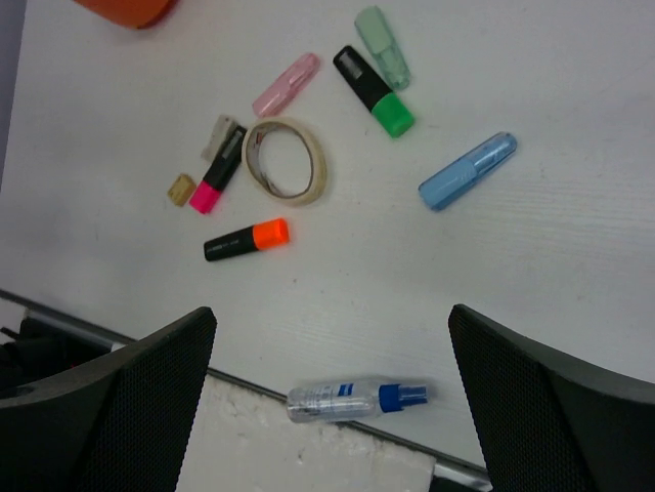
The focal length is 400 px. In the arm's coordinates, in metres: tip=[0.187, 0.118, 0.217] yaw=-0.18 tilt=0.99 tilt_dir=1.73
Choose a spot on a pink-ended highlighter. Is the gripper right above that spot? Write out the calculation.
Pink-ended highlighter: at (299, 74)
Where the gripper would land: (449, 281)
Gap right in the image: about -0.144 m
Gap up in the image: about 0.207 m
Image right, in the arm's axes = (cos(yaw), sin(yaw)) = (cos(-0.18), sin(-0.18)) = (0.984, -0.179)
Image up, in the arm's axes = (-sin(yaw), cos(yaw)) = (0.179, 0.984)
Move = gap right * image right + gap up * image up = -0.144 * (0.984, -0.179) + 0.207 * (0.179, 0.984) = (-0.105, 0.229) m
Target = tip + move = (0.187, 0.118) + (-0.105, 0.229) = (0.082, 0.347) m
Distance to move = sqrt((-0.105)^2 + 0.229^2) = 0.252 m
Lined up (within 0.02 m)? 0.252 >= 0.02, so no
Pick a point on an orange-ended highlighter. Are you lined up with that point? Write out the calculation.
Orange-ended highlighter: at (269, 235)
Where the gripper would land: (449, 281)
Gap right in the image: about -0.172 m
Gap up in the image: about 0.044 m
Image right, in the arm's axes = (cos(yaw), sin(yaw)) = (cos(-0.18), sin(-0.18)) = (0.984, -0.179)
Image up, in the arm's axes = (-sin(yaw), cos(yaw)) = (0.179, 0.984)
Move = gap right * image right + gap up * image up = -0.172 * (0.984, -0.179) + 0.044 * (0.179, 0.984) = (-0.161, 0.074) m
Target = tip + move = (0.187, 0.118) + (-0.161, 0.074) = (0.026, 0.192) m
Distance to move = sqrt((-0.161)^2 + 0.074^2) = 0.177 m
Lined up (within 0.02 m)? 0.177 >= 0.02, so no
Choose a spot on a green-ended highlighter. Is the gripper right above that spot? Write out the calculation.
Green-ended highlighter: at (374, 92)
Where the gripper would land: (449, 281)
Gap right in the image: about -0.062 m
Gap up in the image: about 0.170 m
Image right, in the arm's axes = (cos(yaw), sin(yaw)) = (cos(-0.18), sin(-0.18)) = (0.984, -0.179)
Image up, in the arm's axes = (-sin(yaw), cos(yaw)) = (0.179, 0.984)
Move = gap right * image right + gap up * image up = -0.062 * (0.984, -0.179) + 0.170 * (0.179, 0.984) = (-0.031, 0.178) m
Target = tip + move = (0.187, 0.118) + (-0.031, 0.178) = (0.156, 0.296) m
Distance to move = sqrt((-0.031)^2 + 0.178^2) = 0.181 m
Lined up (within 0.02 m)? 0.181 >= 0.02, so no
